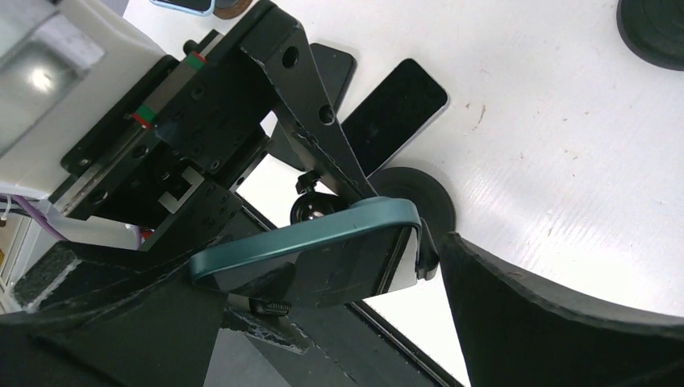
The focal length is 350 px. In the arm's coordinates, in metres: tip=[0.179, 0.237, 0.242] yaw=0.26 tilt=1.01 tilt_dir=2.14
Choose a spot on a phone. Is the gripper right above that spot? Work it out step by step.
Phone: at (406, 101)
Going straight down, the gripper lands at: (339, 238)
Error right in the image ≈ -0.030 m, ignoring height (the point only appears right of the landing spot because of the viewpoint)
Error up in the image ≈ 0.130 m
Image right, in the arm's axes = (cos(yaw), sin(yaw)) = (cos(0.26), sin(0.26)) = (0.966, 0.257)
Image up, in the arm's axes = (-sin(yaw), cos(yaw)) = (-0.257, 0.966)
Move = error right × image right + error up × image up = -0.030 × (0.966, 0.257) + 0.130 × (-0.257, 0.966) = (-0.062, 0.118) m
Target = tip + move = (0.179, 0.237) + (-0.062, 0.118) = (0.117, 0.355) m
Length of the move = √((-0.062)² + 0.118²) = 0.133 m
Lined up (within 0.02 m)? 0.133 ≥ 0.02, so no
